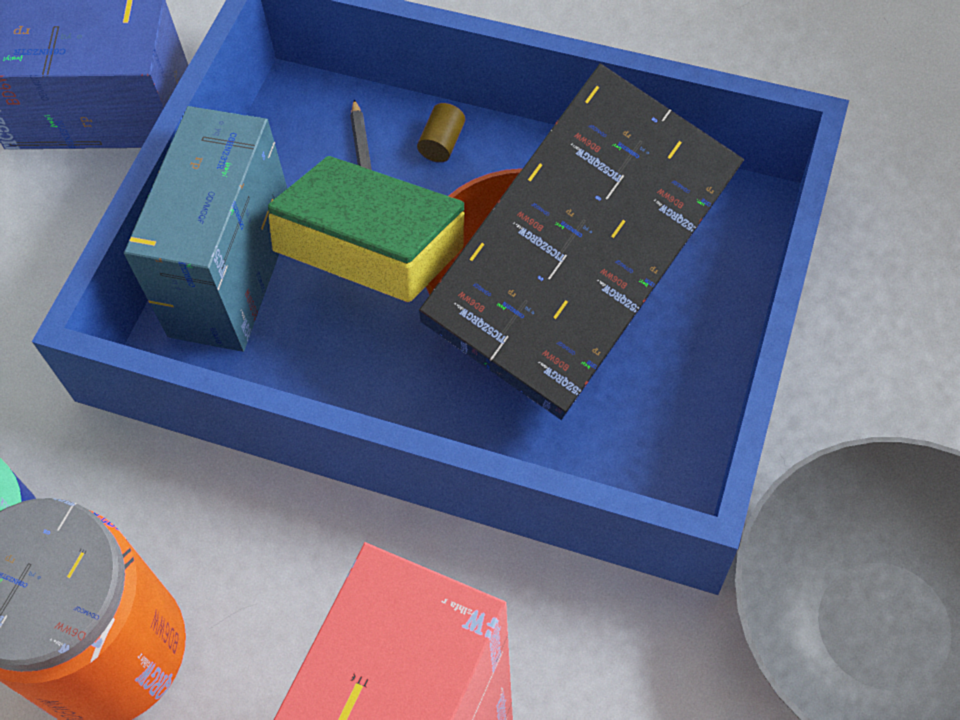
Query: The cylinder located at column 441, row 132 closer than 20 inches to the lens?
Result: no
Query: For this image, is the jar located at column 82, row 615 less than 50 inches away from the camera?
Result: yes
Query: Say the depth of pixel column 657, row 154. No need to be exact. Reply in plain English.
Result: Roughly 28 inches.
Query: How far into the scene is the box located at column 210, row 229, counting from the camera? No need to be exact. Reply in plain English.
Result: It's 28 inches away.
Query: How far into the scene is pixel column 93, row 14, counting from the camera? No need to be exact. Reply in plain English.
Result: It's roughly 32 inches from the lens.
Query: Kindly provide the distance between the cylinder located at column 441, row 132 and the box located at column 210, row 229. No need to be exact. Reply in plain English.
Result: Roughly 7 inches in a straight line.
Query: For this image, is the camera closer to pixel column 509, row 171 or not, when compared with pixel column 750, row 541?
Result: no
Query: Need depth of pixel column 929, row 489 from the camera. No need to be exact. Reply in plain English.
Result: I'd say 27 inches.
